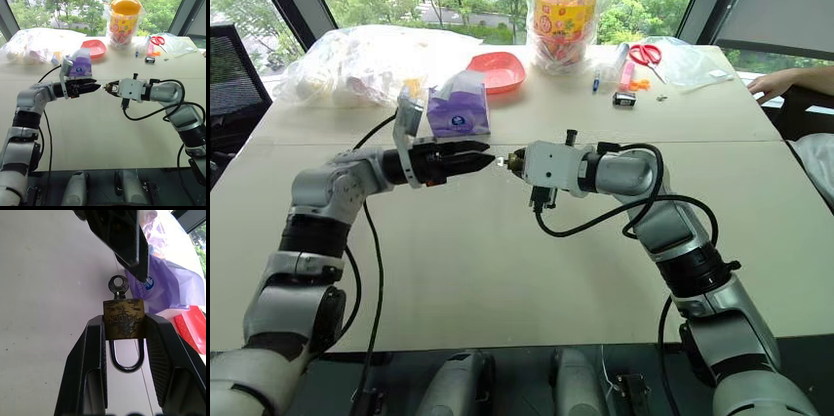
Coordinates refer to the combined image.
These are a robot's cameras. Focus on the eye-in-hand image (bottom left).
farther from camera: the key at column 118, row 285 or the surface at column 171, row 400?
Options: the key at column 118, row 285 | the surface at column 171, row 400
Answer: the key at column 118, row 285
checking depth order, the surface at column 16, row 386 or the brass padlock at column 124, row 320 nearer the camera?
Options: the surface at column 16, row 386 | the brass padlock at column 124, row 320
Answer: the brass padlock at column 124, row 320
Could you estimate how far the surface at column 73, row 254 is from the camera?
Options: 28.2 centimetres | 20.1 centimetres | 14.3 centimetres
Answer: 28.2 centimetres
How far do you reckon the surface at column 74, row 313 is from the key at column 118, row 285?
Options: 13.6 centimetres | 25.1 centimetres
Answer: 13.6 centimetres
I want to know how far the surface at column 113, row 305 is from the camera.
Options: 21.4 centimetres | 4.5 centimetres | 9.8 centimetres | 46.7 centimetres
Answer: 9.8 centimetres
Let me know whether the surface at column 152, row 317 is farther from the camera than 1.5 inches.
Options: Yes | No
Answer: Yes
